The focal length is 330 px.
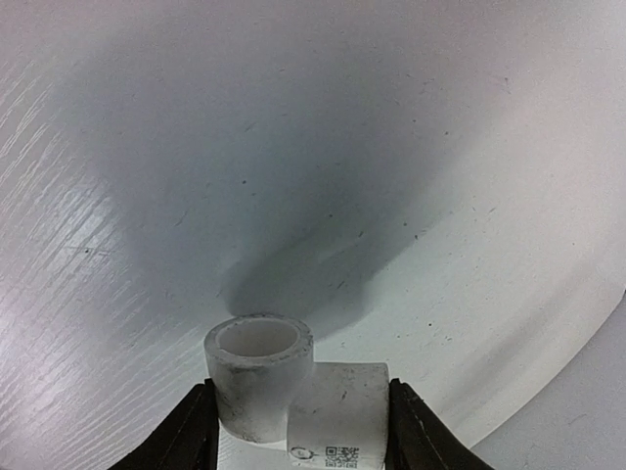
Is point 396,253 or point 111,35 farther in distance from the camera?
point 396,253

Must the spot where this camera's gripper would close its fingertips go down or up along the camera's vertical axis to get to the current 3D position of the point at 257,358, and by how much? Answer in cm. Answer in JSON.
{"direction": "up", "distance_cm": 2.0}

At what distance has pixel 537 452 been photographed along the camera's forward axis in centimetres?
46.2

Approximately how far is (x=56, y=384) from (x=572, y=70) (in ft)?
0.87

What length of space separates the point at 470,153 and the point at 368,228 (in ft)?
0.16

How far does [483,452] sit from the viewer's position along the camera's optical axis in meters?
0.52

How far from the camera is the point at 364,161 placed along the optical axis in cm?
9.6

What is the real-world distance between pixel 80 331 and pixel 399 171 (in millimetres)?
118

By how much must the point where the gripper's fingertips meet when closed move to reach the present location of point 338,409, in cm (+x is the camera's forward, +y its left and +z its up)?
(-1.6, -0.9, 0.5)

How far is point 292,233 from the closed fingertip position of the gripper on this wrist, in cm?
5.1

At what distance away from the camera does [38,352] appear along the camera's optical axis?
88 mm

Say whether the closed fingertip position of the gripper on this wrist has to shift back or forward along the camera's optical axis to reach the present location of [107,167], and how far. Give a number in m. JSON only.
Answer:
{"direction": "back", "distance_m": 0.023}

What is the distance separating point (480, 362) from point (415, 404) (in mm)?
200

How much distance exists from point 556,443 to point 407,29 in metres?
0.79

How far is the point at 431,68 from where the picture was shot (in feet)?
0.29

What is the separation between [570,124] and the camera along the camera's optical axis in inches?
5.00

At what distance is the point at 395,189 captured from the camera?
0.348 feet

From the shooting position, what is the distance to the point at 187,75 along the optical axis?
68 millimetres

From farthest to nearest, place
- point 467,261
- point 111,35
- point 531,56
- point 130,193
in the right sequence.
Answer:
point 467,261 > point 531,56 > point 130,193 > point 111,35

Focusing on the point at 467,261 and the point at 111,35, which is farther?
the point at 467,261

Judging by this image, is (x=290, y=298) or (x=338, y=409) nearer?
(x=338, y=409)

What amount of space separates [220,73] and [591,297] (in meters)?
0.48

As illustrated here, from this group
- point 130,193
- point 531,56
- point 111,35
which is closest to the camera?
point 111,35

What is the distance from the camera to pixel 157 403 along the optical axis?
12.1cm

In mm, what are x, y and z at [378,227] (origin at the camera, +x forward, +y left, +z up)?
(111, -25, 1)

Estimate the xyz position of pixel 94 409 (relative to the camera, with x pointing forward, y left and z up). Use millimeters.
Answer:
(111, 92, -79)

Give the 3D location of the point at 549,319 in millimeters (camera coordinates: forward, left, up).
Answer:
(261, -242, -90)
